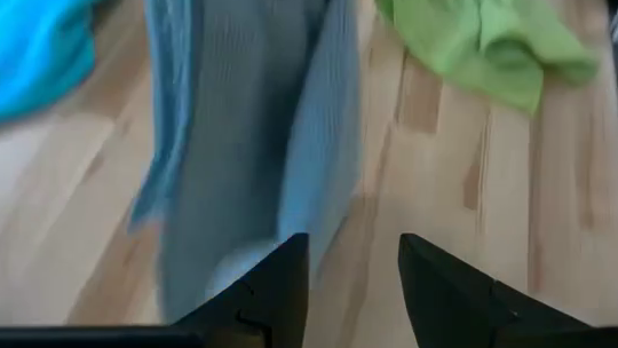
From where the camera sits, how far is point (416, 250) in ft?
0.30

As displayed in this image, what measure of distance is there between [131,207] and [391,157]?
21.2 centimetres

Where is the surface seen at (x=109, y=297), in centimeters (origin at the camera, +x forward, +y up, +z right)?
(25.4, -8.4, -13.6)

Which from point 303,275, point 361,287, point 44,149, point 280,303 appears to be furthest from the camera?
point 44,149

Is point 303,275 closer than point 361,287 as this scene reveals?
Yes

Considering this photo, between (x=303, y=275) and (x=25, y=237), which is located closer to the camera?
(x=303, y=275)

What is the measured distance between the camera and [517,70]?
14.13 inches

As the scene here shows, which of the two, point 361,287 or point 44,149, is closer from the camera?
point 361,287

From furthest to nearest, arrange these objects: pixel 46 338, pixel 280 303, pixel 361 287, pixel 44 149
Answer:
pixel 44 149 > pixel 361 287 > pixel 280 303 > pixel 46 338

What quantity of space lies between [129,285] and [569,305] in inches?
12.69

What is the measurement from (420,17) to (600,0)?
261 mm

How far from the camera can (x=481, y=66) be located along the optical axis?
0.36 metres

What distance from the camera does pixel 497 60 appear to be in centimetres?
36.4

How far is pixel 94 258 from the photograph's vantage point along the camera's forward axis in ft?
0.87

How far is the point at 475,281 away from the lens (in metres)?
0.07

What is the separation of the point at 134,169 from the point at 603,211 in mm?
394

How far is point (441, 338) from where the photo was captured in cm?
7.5

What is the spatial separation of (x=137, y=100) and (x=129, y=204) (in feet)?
0.32

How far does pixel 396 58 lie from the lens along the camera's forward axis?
1.211 ft

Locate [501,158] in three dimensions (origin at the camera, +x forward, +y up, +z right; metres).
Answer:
(0.323, 0.014, 0.172)

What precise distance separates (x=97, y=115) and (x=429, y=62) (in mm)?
305

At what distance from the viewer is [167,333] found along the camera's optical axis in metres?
0.03

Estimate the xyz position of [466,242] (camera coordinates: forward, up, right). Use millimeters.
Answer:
(285, -54, 124)
